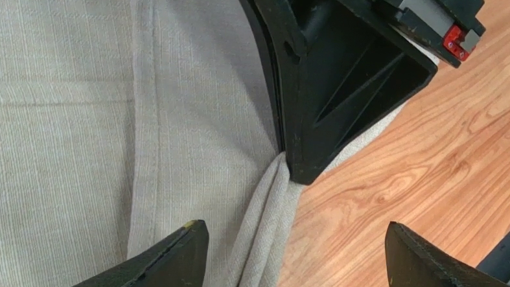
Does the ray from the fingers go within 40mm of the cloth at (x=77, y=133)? no
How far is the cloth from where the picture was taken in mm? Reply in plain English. Around 179mm.
